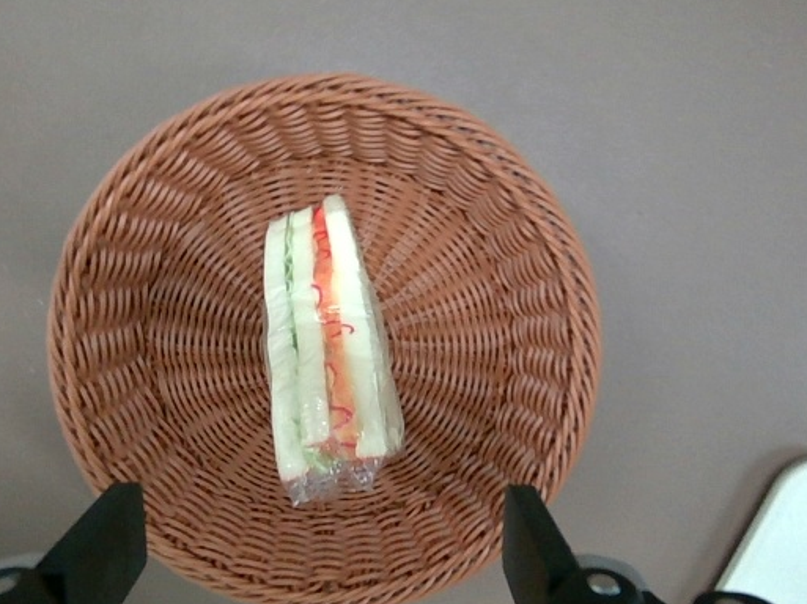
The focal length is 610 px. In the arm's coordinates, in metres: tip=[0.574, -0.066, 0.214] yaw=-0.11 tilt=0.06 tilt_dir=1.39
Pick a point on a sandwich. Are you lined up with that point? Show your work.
Sandwich: at (326, 353)
Spot straight below the gripper: (343, 397)
Offset right in the image: about -0.008 m
Offset up in the image: about 0.016 m
Image right, in the arm's axes = (cos(yaw), sin(yaw)) = (cos(-0.11), sin(-0.11)) = (0.994, -0.110)
Image up, in the arm's axes = (-sin(yaw), cos(yaw)) = (0.110, 0.994)
Move = offset right * image right + offset up * image up = -0.008 * (0.994, -0.110) + 0.016 * (0.110, 0.994) = (-0.006, 0.017) m
New position = tip + move = (0.574, -0.066) + (-0.006, 0.017) = (0.568, -0.049) m
Distance to move = sqrt((-0.006)^2 + 0.017^2) = 0.018 m
Lined up (within 0.02 m)? 0.018 < 0.02, so yes
